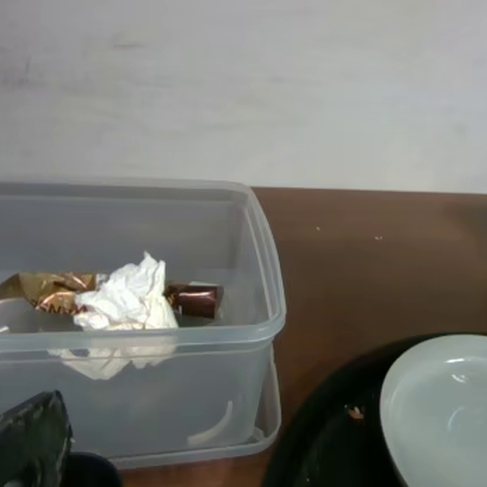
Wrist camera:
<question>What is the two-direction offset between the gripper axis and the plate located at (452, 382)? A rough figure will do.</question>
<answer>12 cm to the right, 16 cm down</answer>
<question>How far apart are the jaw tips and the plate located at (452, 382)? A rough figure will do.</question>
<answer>roughly 28 cm</answer>
